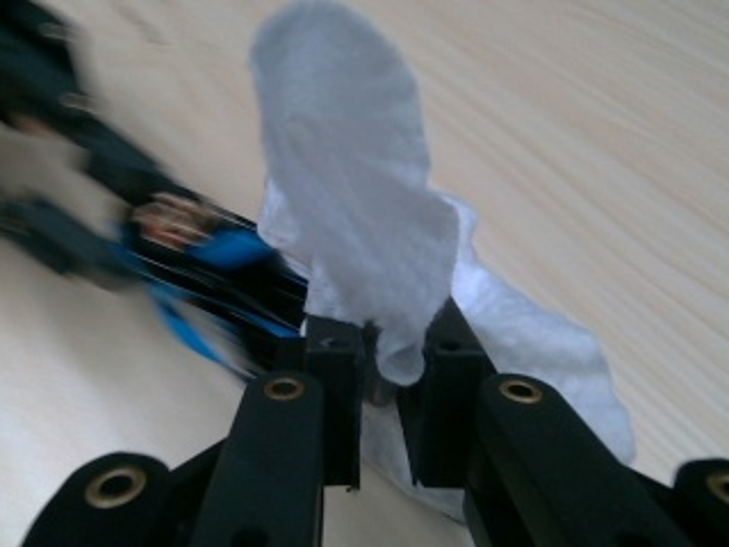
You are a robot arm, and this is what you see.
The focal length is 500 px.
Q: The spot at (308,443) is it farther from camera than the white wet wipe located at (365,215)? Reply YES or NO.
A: NO
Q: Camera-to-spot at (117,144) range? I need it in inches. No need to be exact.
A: 5 inches
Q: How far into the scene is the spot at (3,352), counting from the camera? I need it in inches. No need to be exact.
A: 7 inches
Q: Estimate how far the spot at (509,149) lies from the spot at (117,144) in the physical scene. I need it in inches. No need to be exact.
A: 7 inches
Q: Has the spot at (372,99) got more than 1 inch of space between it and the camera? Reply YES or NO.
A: YES
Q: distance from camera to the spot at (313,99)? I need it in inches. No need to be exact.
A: 4 inches
